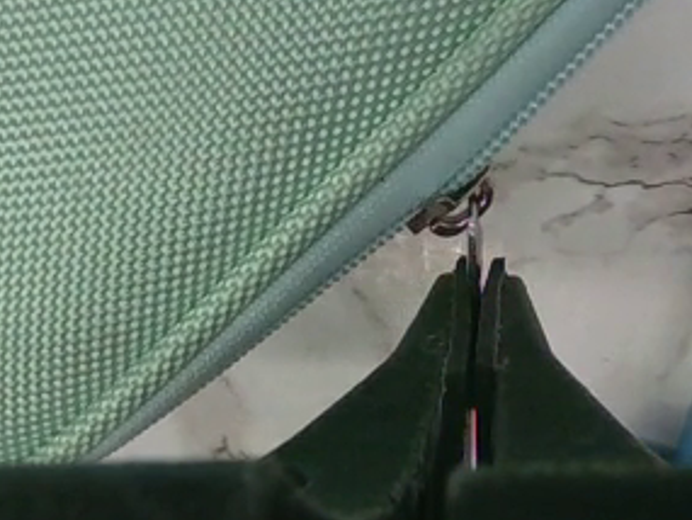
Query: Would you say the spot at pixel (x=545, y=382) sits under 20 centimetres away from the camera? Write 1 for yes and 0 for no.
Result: 1
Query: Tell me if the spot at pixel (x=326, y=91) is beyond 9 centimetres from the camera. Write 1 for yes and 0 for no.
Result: 1
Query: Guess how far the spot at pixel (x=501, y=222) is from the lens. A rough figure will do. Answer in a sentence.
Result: The camera sees the spot at pixel (x=501, y=222) at a depth of 21 centimetres.
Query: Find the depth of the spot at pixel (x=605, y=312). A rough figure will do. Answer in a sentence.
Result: The photo places the spot at pixel (x=605, y=312) at a depth of 21 centimetres.
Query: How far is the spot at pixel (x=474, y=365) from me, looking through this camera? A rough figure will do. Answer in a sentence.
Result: The range from the camera to the spot at pixel (x=474, y=365) is 11 centimetres.
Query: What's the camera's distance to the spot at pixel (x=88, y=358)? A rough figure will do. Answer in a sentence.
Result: In this image, the depth of the spot at pixel (x=88, y=358) is roughly 12 centimetres.
